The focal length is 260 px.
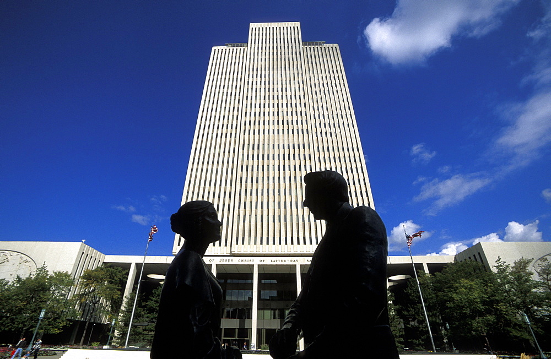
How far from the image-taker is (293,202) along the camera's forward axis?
4834cm

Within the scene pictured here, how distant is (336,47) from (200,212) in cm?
7863

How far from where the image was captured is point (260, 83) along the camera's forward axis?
63.4 m

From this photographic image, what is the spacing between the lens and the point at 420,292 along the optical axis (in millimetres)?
34781

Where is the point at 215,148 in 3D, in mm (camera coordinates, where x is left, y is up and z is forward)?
(12588, 6555, 55219)

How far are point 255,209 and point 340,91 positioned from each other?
35.4 meters

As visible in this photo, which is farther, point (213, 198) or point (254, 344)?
point (213, 198)

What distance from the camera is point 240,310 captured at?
1769 inches

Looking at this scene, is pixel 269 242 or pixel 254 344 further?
pixel 269 242

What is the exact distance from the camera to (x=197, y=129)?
2247 inches

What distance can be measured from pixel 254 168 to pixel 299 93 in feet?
73.7

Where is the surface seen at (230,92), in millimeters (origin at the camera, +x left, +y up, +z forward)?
(10893, 20797, 62844)

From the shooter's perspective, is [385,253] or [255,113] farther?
[255,113]

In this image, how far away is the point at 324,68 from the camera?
66.4 metres

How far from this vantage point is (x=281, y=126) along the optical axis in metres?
57.6

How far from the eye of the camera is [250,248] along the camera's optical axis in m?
44.4

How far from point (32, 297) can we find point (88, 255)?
10.9 m

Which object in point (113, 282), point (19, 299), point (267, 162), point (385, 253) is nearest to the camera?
point (385, 253)

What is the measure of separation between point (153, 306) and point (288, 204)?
26.6 m

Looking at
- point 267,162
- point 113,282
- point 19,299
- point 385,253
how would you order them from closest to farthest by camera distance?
1. point 385,253
2. point 19,299
3. point 113,282
4. point 267,162

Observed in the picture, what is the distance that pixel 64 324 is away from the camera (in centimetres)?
3306

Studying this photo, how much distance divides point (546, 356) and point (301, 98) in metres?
54.5

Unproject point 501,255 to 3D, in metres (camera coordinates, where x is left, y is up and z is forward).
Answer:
(-33.13, -11.10, 38.41)
